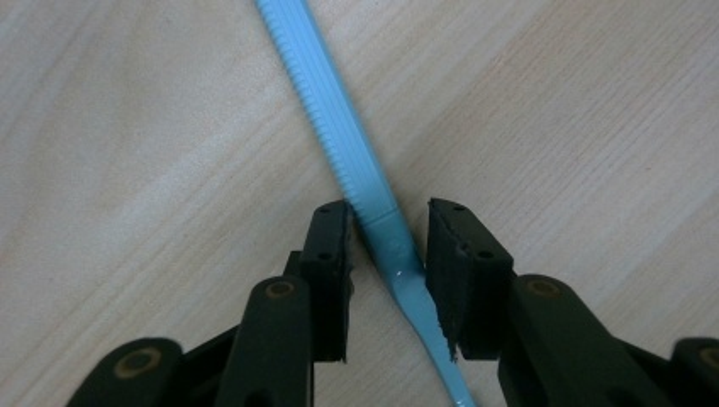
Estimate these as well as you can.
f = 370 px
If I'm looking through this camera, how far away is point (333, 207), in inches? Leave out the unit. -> 3.9
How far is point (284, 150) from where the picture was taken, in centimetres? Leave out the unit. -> 10.7
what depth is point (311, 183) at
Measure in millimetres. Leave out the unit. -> 109
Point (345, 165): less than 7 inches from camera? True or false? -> True.
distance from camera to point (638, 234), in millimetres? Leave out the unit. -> 120
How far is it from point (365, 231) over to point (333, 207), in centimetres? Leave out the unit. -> 1.5
